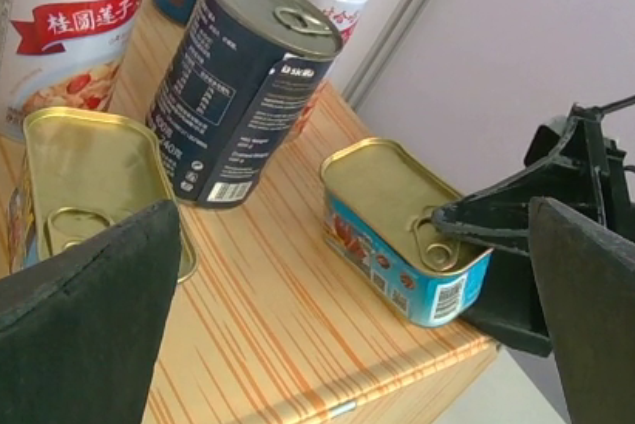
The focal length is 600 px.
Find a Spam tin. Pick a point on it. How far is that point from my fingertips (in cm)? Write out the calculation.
Where the fingertips would meet: at (352, 215), depth: about 14.9 cm
Spam tin: at (382, 194), depth: about 31.9 cm
Ahead = object depth - fingertip depth = 31.9 - 14.9 = 17.0 cm
Right of the fingertips: about 1.3 cm
Down from the fingertips: about 1.0 cm
Total distance = sqrt(ahead^2 + right^2 + down^2) = sqrt(17.0^2 + 1.3^2 + 1.0^2) = 17.1 cm
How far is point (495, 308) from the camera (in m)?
0.318
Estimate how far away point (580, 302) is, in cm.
11.6
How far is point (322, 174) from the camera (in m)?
0.328
